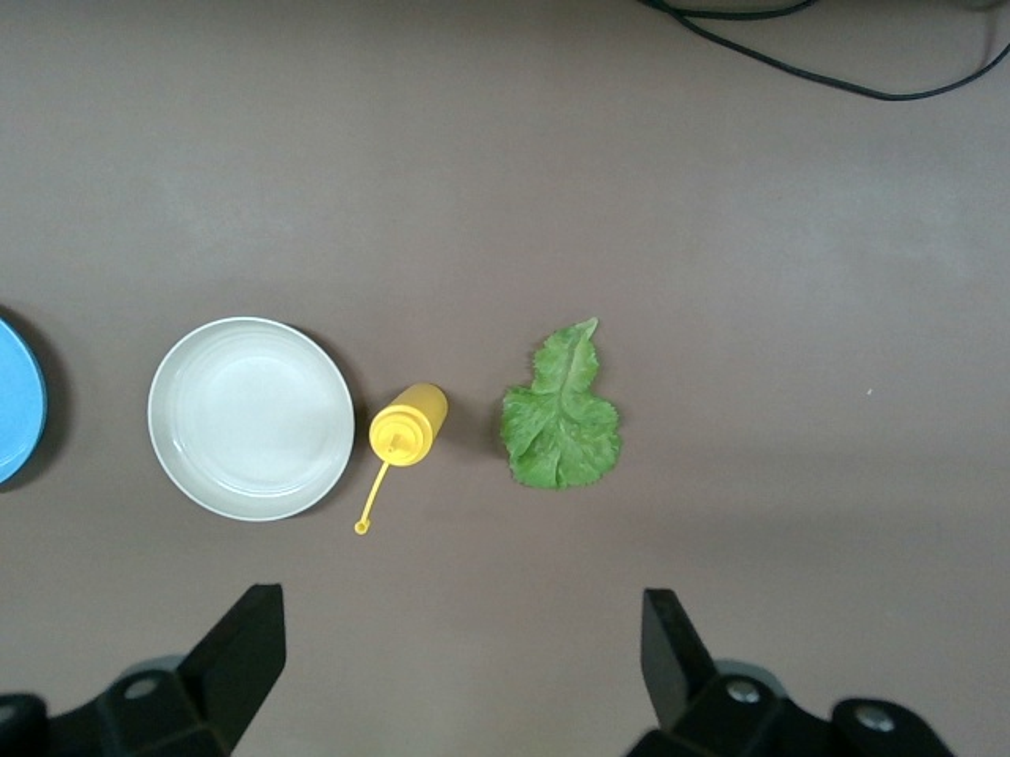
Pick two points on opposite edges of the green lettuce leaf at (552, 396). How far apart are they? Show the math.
True size ~ 13.8 cm
Opposite edges: (542, 347), (572, 484)
Apparent size = sqrt((572 - 542)**2 + (484 - 347)**2) = 140 px
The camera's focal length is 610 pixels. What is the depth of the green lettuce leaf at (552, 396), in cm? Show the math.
Distance = focal length * true size / apparent size = 610 * 13.8 / 140 = 60.1 cm
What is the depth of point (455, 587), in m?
0.626
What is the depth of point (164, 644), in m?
0.638
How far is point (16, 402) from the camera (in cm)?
58.7
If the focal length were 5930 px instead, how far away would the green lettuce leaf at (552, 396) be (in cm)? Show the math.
Distance = focal length * true size / apparent size = 5930 * 13.8 / 140 = 584.5 cm
